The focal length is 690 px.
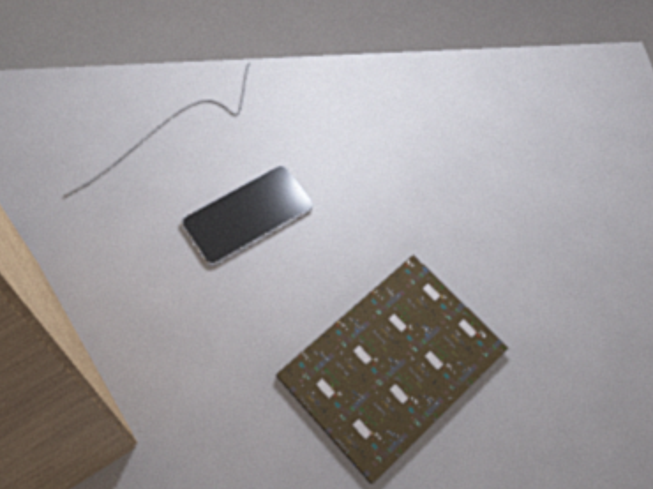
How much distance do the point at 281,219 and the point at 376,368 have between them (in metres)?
0.21

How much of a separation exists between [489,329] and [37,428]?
53.0 cm

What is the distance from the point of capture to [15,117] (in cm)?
86.7

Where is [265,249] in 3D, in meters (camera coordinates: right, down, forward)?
(-0.075, 0.006, 0.840)

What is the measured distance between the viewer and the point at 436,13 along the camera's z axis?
1981 millimetres

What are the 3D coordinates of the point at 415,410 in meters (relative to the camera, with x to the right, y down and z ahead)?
(0.096, 0.182, 0.775)

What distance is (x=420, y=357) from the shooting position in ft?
2.63

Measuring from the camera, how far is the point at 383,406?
2.532 feet

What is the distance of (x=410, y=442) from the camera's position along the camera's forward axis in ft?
2.50

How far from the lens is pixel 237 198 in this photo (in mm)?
854

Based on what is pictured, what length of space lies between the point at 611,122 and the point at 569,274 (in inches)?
9.76

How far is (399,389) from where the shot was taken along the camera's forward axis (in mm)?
782

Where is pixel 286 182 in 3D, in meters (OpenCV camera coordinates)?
(-0.051, -0.078, 0.872)

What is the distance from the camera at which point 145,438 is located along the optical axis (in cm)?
73.3

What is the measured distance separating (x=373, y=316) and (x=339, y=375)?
0.08 metres

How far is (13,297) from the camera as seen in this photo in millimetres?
299
